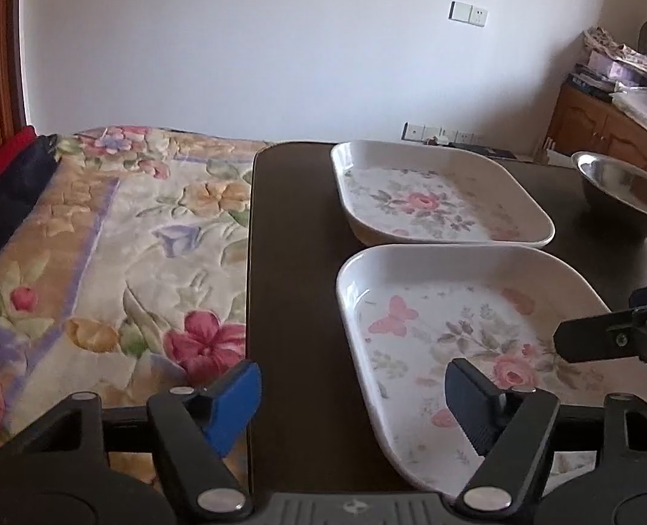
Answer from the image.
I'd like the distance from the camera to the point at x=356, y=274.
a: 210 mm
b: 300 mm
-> a
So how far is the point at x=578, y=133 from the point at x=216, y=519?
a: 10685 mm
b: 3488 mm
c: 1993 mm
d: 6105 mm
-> c
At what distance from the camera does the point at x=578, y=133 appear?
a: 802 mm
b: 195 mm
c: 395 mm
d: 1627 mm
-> d
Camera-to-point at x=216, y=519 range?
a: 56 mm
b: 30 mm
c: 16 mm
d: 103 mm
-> a
